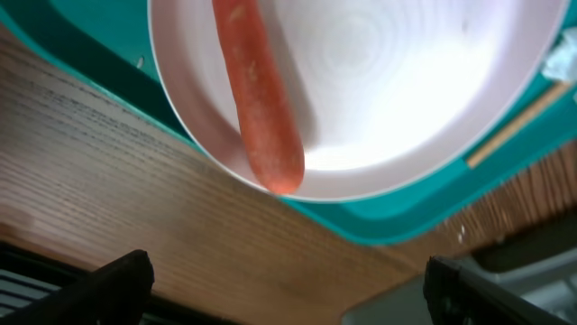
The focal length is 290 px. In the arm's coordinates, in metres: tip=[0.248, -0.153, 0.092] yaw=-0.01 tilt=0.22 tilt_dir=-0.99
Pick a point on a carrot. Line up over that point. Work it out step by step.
Carrot: at (269, 134)
Spot straight below the gripper: (271, 150)
Error right in the picture ≈ 0.000 m
Error up in the picture ≈ 0.009 m
Picture right, in the arm's axes = (cos(yaw), sin(yaw)) = (cos(-0.01), sin(-0.01)) = (1.000, -0.010)
Picture up, in the arm's axes = (-sin(yaw), cos(yaw)) = (0.010, 1.000)
Move = error right × picture right + error up × picture up = 0.000 × (1.000, -0.010) + 0.009 × (0.010, 1.000) = (0.000, 0.009) m
Goal = tip + move = (0.248, -0.153) + (0.000, 0.009) = (0.248, -0.144) m
Length of the move = √(0.000² + 0.009²) = 0.009 m
Lined up already (within 0.02 m)? 0.009 < 0.02, so yes
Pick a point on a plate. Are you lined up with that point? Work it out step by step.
Plate: at (407, 71)
Spot straight below the gripper: (271, 150)
Error right in the picture ≈ 0.079 m
Error up in the picture ≈ 0.028 m
Picture right, in the arm's axes = (cos(yaw), sin(yaw)) = (cos(-0.01), sin(-0.01)) = (1.000, -0.010)
Picture up, in the arm's axes = (-sin(yaw), cos(yaw)) = (0.010, 1.000)
Move = error right × picture right + error up × picture up = 0.079 × (1.000, -0.010) + 0.028 × (0.010, 1.000) = (0.079, 0.027) m
Goal = tip + move = (0.248, -0.153) + (0.079, 0.027) = (0.327, -0.126) m
Length of the move = √(0.079² + 0.027²) = 0.083 m
Lined up (within 0.02 m)? 0.083 ≥ 0.02, so no
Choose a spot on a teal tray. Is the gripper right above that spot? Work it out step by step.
Teal tray: at (87, 34)
Spot straight below the gripper: (271, 150)
Error right in the picture ≈ -0.082 m
Error up in the picture ≈ 0.049 m
Picture right, in the arm's axes = (cos(yaw), sin(yaw)) = (cos(-0.01), sin(-0.01)) = (1.000, -0.010)
Picture up, in the arm's axes = (-sin(yaw), cos(yaw)) = (0.010, 1.000)
Move = error right × picture right + error up × picture up = -0.082 × (1.000, -0.010) + 0.049 × (0.010, 1.000) = (-0.082, 0.050) m
Goal = tip + move = (0.248, -0.153) + (-0.082, 0.050) = (0.166, -0.103) m
Length of the move = √((-0.082)² + 0.050²) = 0.096 m
Lined up (within 0.02 m)? 0.096 ≥ 0.02, so no
